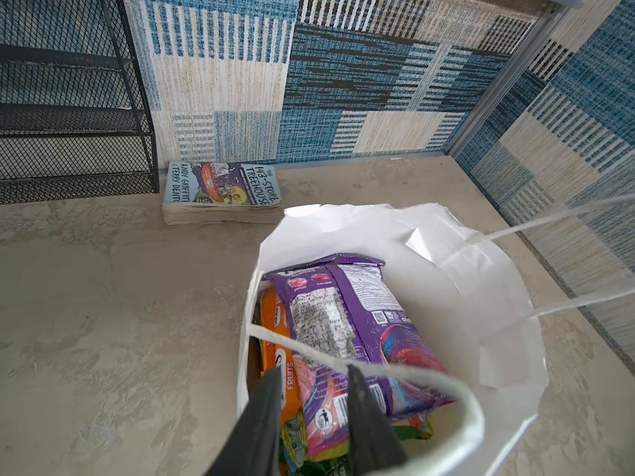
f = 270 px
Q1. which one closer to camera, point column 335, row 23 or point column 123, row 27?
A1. point column 123, row 27

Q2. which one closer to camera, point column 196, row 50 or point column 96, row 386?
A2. point column 96, row 386

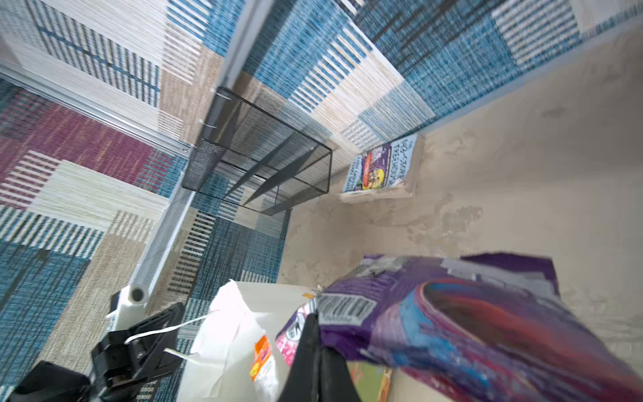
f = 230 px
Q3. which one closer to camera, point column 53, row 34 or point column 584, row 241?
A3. point column 584, row 241

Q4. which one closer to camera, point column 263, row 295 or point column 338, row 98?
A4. point column 263, row 295

